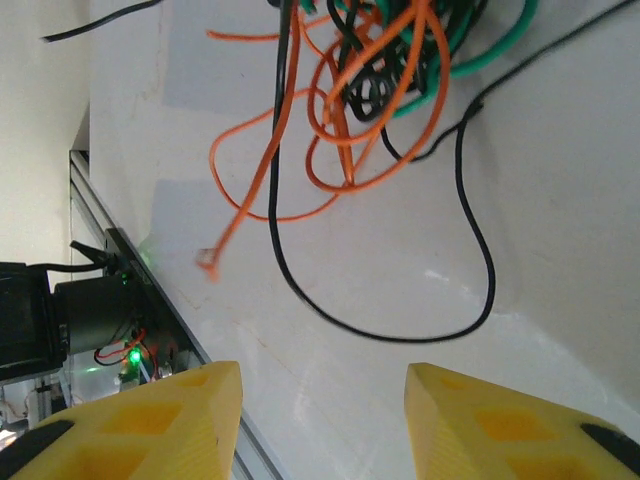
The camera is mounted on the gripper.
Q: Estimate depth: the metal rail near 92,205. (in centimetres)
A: about 48.4 cm
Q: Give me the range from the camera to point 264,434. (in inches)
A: about 8.8 in
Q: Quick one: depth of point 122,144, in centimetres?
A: about 37.0 cm
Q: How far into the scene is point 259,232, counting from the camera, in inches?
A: about 8.2 in
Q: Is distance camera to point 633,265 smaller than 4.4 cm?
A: no
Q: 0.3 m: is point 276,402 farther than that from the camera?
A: no
